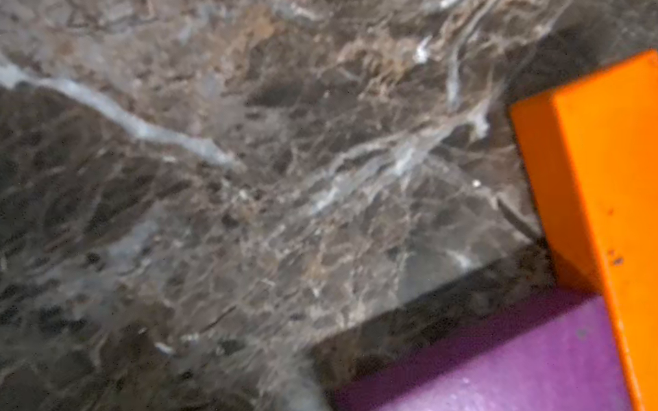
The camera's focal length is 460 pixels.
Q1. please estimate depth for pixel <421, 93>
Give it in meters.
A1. ~0.105 meters

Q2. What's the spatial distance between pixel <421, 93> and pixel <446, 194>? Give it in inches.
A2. ~0.8 inches

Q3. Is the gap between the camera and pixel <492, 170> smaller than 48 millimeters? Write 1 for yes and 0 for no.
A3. 0

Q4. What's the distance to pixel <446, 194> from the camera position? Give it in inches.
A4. ~4.2 inches

